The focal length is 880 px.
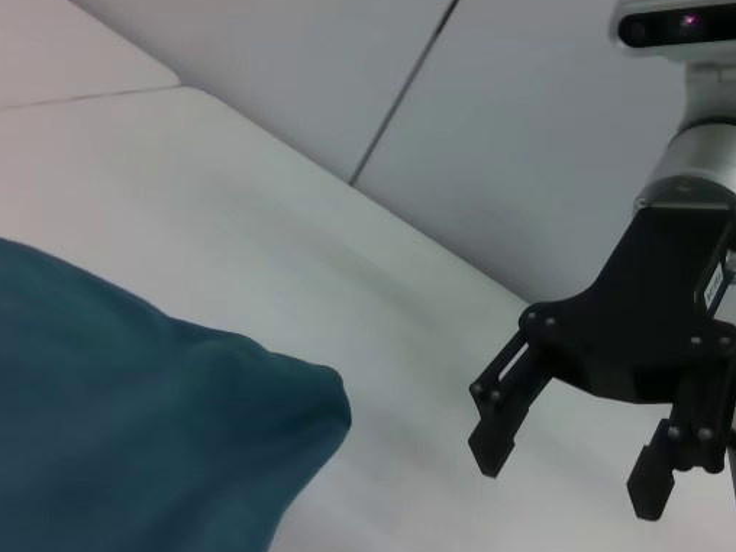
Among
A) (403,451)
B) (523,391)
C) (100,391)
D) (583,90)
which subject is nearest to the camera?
(100,391)

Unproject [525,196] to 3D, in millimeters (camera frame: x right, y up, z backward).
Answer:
(142, 72, -795)

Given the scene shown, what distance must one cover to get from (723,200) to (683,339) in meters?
0.097

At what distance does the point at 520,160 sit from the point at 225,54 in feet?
0.978

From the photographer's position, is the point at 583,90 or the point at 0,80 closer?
the point at 0,80

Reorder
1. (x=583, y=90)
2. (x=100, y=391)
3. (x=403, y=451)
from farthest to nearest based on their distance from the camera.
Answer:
(x=583, y=90), (x=403, y=451), (x=100, y=391)

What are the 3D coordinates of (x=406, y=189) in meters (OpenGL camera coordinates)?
(0.036, 0.082, -0.827)

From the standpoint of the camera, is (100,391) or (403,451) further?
(403,451)

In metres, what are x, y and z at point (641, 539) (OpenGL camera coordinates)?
(0.168, -0.163, -0.546)

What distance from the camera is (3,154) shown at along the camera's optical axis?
0.553 m

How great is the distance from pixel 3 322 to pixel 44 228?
0.176m

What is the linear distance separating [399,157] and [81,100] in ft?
0.935

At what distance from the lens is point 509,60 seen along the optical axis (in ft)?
2.518

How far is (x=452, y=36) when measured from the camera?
2.548 feet

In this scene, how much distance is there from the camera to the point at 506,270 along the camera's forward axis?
81.9 centimetres

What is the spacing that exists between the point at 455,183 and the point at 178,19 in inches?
12.14

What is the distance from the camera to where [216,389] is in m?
0.366

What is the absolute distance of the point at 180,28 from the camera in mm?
852

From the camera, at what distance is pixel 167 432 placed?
333 millimetres

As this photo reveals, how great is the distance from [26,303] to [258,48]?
525mm

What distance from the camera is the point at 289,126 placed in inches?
33.23

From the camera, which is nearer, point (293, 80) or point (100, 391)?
point (100, 391)

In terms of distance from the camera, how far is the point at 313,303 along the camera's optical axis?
0.592 metres
